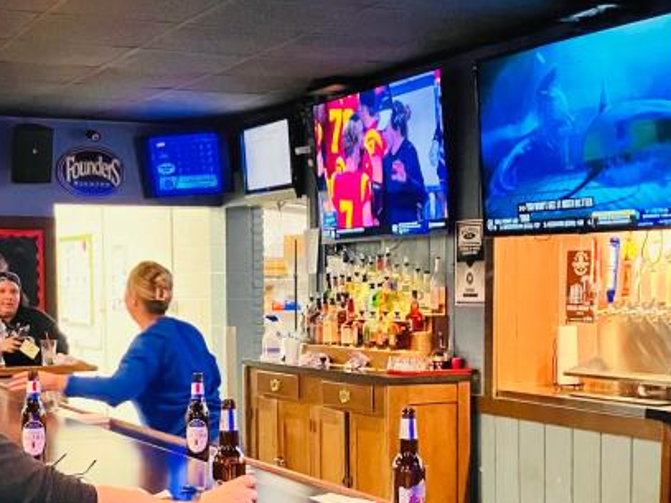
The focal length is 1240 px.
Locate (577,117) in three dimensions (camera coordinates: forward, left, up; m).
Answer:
(5.75, -1.10, 0.60)

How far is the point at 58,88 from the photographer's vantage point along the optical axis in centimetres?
774

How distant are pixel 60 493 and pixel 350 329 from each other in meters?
5.67

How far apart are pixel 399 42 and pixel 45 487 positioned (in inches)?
185

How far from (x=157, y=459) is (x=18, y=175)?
544cm

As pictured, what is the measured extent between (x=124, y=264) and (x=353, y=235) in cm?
429

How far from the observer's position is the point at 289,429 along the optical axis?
296 inches

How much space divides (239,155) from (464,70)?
2.75 meters

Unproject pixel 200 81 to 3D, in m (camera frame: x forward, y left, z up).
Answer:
(7.58, 0.82, 1.01)

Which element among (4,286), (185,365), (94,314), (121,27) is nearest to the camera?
(185,365)

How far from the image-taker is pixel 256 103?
8522 mm

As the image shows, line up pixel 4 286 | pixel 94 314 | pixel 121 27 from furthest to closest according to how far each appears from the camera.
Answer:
pixel 94 314
pixel 4 286
pixel 121 27

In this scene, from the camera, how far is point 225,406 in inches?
120

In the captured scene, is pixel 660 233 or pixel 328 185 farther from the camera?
pixel 328 185

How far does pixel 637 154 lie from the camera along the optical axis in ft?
17.8

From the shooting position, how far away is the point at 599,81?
18.4 ft

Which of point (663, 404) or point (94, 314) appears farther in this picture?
point (94, 314)

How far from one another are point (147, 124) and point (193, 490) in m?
6.49

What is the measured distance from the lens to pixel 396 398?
654cm

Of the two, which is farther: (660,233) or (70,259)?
(70,259)

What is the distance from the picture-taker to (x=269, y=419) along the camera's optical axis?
7.79m

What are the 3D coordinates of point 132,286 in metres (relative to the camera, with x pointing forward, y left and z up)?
(5.24, 0.86, -0.15)

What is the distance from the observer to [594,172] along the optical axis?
5686mm
